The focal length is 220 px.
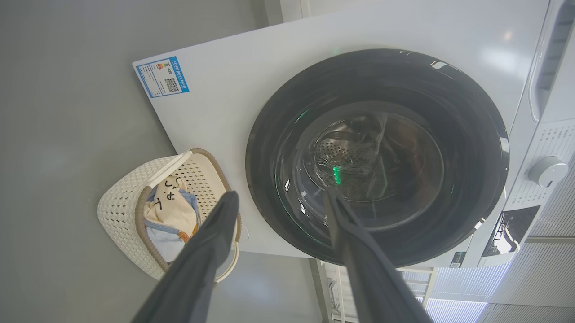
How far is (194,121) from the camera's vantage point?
0.46m

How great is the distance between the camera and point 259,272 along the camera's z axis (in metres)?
0.94

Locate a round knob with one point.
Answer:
(546, 171)

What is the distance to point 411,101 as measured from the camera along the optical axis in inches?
13.21

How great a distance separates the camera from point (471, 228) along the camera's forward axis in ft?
1.32

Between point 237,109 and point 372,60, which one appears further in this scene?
point 237,109

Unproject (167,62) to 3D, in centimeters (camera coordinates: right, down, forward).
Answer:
(-22.0, -17.6, 41.1)

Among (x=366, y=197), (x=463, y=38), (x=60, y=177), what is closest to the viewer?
(x=463, y=38)

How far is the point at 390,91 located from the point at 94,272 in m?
0.57

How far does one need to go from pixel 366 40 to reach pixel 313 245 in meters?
0.42

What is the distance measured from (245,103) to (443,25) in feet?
1.05

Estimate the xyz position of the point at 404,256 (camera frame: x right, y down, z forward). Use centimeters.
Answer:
(25.4, 21.3, 46.7)

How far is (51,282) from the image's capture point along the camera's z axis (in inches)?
12.30

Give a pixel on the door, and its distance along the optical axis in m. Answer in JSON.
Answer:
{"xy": [472, 134], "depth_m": 0.331}

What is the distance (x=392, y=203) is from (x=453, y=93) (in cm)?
26.2

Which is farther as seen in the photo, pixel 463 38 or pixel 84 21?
pixel 84 21

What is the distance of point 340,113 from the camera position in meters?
0.38

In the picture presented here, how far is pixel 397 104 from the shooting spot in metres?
0.35

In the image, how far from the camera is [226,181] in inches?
20.81
